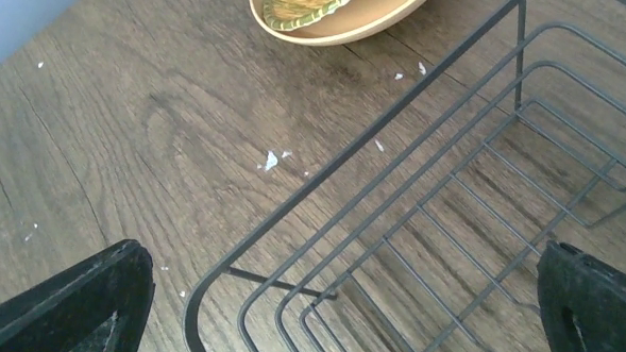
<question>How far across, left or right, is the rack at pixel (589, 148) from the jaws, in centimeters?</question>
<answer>Right 16.1 centimeters.</answer>
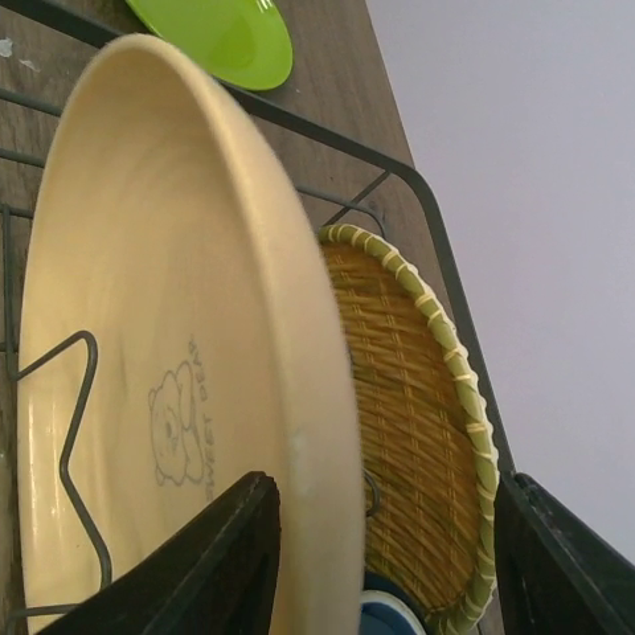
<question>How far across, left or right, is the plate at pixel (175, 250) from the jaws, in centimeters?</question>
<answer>Left 6.3 centimeters.</answer>
